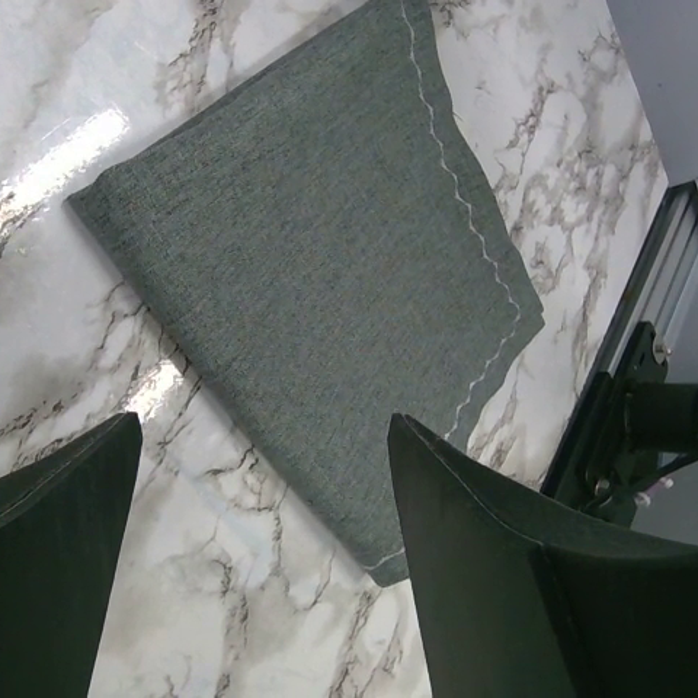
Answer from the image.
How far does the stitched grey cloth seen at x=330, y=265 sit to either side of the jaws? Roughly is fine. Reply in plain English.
I'd say 3 centimeters right.
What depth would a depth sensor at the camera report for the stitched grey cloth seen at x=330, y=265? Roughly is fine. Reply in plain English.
Its depth is about 31 centimeters.
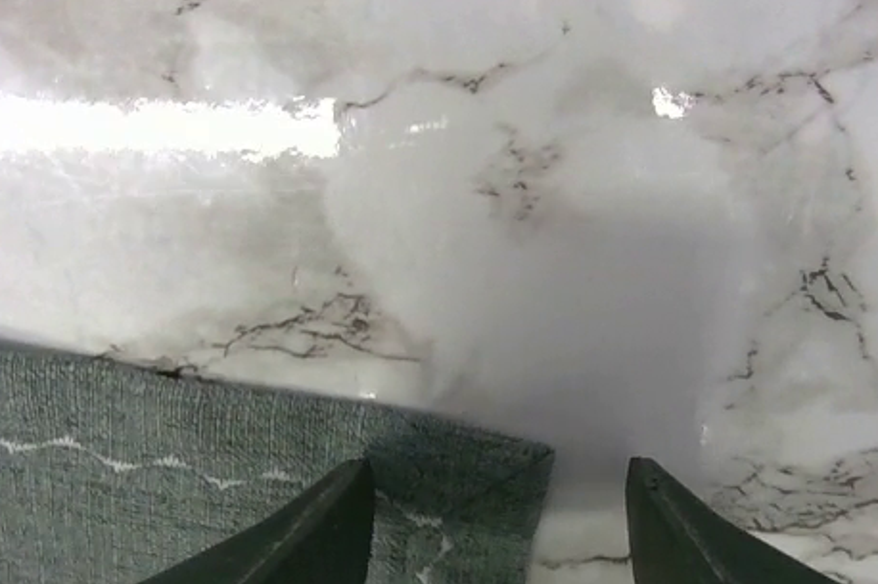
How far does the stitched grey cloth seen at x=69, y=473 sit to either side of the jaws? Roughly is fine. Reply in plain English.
I'd say 9 centimeters left.
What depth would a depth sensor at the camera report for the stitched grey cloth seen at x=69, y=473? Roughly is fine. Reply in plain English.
Its depth is about 16 centimeters.
